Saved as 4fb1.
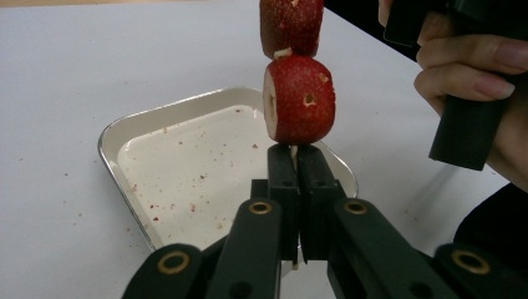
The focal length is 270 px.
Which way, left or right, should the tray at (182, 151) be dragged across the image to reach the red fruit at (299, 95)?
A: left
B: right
B

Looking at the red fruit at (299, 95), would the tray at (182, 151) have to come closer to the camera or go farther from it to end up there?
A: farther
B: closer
B

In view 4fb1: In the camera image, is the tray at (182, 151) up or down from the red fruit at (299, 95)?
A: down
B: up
A

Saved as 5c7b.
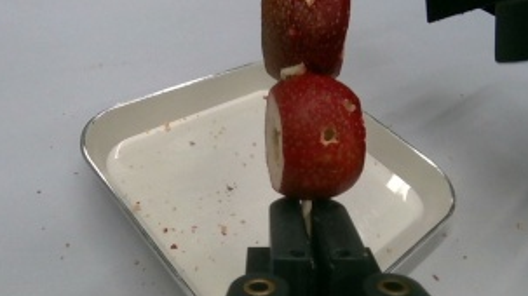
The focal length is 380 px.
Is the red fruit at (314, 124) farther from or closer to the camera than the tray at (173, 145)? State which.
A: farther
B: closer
B

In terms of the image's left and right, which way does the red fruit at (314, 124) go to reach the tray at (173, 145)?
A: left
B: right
A

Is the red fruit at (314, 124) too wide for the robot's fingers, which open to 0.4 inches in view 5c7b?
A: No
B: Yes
B

